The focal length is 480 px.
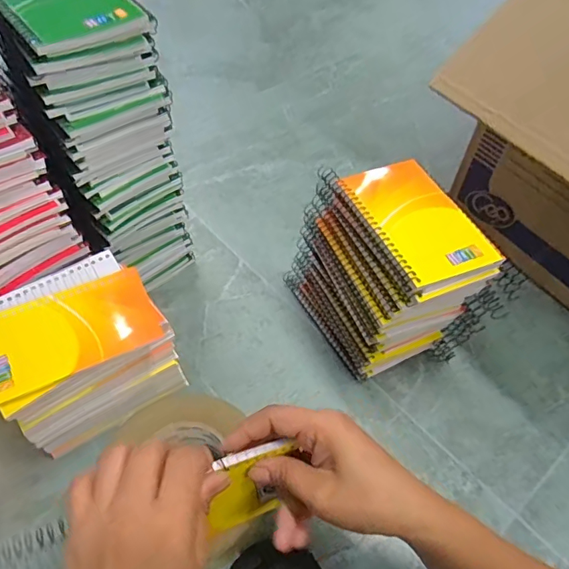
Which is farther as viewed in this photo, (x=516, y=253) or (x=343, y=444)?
(x=516, y=253)

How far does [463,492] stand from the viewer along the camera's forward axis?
41.7cm

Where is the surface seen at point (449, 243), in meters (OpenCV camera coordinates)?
(0.130, -0.033, 0.375)

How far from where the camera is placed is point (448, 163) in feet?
2.199

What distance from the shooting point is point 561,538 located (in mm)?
398

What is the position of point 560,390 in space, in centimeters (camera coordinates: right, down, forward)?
(28.0, 10.7, 48.1)

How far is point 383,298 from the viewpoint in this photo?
37.9 centimetres

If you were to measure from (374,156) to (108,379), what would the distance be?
0.489 meters

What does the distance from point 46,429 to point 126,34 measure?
31.3cm

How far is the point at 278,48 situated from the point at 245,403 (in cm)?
72.3

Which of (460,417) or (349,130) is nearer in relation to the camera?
(460,417)

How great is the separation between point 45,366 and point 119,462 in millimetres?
141

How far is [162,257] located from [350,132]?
379mm

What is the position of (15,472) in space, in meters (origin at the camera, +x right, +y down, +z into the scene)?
(-0.228, 0.159, 0.403)

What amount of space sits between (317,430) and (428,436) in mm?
201

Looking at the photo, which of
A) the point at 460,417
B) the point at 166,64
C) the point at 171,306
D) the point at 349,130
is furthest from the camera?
the point at 166,64

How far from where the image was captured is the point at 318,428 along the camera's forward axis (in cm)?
28.9

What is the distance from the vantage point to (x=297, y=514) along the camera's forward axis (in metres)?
0.304

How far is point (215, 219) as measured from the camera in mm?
616

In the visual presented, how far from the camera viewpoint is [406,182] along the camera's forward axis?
42.3cm

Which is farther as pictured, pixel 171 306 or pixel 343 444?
pixel 171 306

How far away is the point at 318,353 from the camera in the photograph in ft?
1.618

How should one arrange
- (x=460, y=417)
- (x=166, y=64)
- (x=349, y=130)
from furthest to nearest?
(x=166, y=64)
(x=349, y=130)
(x=460, y=417)
